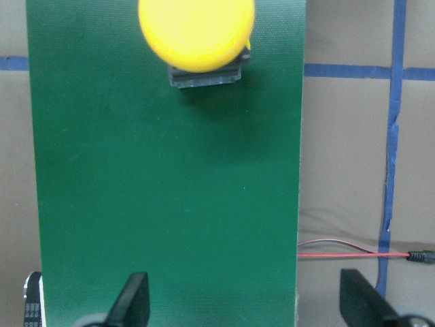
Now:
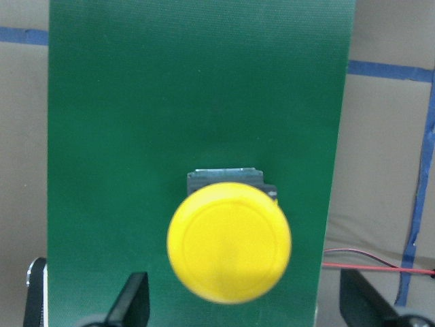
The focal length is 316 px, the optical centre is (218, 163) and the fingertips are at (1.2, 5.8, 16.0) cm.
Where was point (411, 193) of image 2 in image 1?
[381, 183]
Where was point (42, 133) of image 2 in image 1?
[29, 153]
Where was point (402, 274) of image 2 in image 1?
[379, 259]
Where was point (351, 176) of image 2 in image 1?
[323, 171]
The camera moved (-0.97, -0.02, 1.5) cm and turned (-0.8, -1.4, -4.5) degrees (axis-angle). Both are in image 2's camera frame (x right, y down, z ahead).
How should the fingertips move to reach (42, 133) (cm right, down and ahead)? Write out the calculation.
In image 1: (29, 153)
Lens distortion: small
With the camera's turn undone = (29, 153) rotated by (0.8, 1.4, 4.5) degrees = (41, 134)
Shift in x = 41 − 42 = -1 px, too small to triangulate
Depth by eye ≈ 23.3 cm
Right of the camera = (x − centre x) × depth ÷ focal length = (42 − 218) × 23.3 ÷ 316 = -13.0 cm
Down from the camera = (y − centre y) × depth ÷ focal length = (133 − 163) × 23.3 ÷ 316 = -2.2 cm
Offset = (right, down, depth) − fingertips = (-13.0, -2.2, 23.3) − (1.2, 5.8, 16.0) = (-14.2, -8.0, 7.3) cm
Between the fingers? no
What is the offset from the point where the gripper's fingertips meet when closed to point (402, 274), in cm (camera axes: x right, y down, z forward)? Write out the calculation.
In image 1: (379, 259)
Lens distortion: small
With the camera's turn undone = (379, 259) rotated by (0.8, 1.4, 4.5) degrees = (380, 268)
Shift in x = 380 − 402 = -22 px
Pixels from centre = 380 − 218 = 162 px
Depth = (focal length × move right − pixels from centre × move ahead) ÷ shift = (316 × (-0.97) − 162 × 1.5) ÷ (-22) = (-306.52 − 243) ÷ (-22) = -549.52 ÷ (-22) = 25.0 cm
Right of the camera = (x − centre x) × depth ÷ focal length = (402 − 218) × 25.0 ÷ 316 = 14.6 cm
Down from the camera = (y − centre y) × depth ÷ focal length = (274 − 163) × 25.0 ÷ 316 = 8.8 cm
Offset = (right, down, depth) − fingertips = (14.6, 8.8, 25.0) − (1.2, 5.8, 16.0) = (13.4, 3.0, 9.0) cm
Between the fingers? no
